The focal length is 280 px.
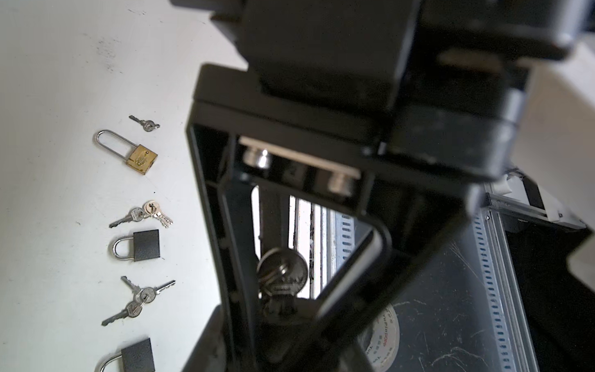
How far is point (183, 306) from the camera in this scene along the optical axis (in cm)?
33.1

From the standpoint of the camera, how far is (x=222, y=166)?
72mm

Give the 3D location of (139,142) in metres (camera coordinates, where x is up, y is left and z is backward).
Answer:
(0.055, 0.214, -0.352)

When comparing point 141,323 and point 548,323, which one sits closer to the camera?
point 141,323

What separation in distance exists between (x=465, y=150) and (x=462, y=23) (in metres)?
0.020

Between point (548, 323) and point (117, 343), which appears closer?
point (117, 343)

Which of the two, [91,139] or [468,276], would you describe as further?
[468,276]

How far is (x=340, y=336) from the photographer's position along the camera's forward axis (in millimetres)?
75

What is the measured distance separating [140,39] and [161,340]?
38.9 cm

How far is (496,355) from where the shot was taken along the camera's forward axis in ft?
1.847

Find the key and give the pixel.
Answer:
(282, 268)

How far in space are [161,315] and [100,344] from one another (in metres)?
0.061

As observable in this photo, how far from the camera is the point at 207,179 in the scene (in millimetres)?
72

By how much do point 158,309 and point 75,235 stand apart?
12.2cm

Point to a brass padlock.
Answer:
(141,158)

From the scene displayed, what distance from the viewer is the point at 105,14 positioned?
375mm

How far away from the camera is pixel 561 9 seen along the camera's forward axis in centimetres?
3.8

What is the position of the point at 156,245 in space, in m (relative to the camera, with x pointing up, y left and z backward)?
(-0.067, 0.173, -0.327)

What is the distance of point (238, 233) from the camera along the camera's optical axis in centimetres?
7.7
